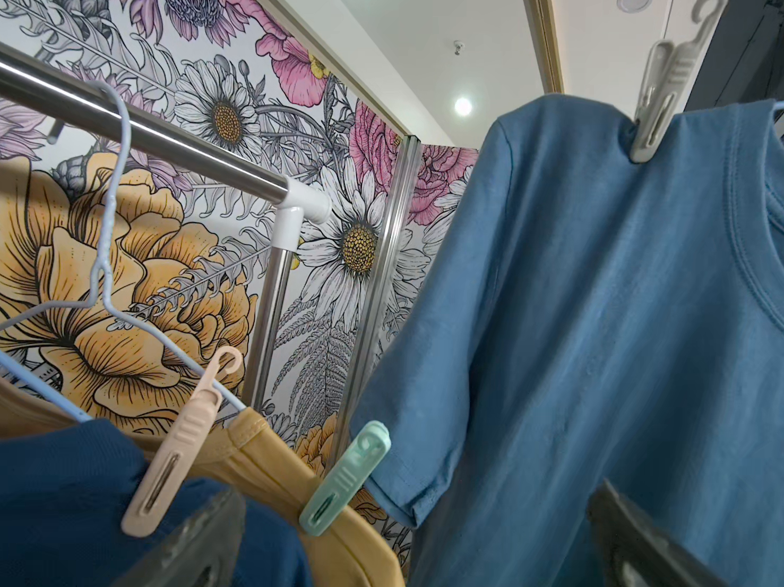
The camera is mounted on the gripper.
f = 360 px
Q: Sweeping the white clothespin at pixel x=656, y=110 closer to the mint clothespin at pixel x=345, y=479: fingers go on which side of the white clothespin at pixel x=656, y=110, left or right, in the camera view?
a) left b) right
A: b) right
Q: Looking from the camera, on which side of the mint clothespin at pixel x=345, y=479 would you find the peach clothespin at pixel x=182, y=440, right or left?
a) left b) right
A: a) left
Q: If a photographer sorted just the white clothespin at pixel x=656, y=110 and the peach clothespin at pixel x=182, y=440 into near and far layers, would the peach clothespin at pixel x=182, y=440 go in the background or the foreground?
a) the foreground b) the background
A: a) the foreground
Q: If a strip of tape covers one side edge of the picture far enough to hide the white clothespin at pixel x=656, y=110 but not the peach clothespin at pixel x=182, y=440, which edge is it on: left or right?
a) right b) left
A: a) right
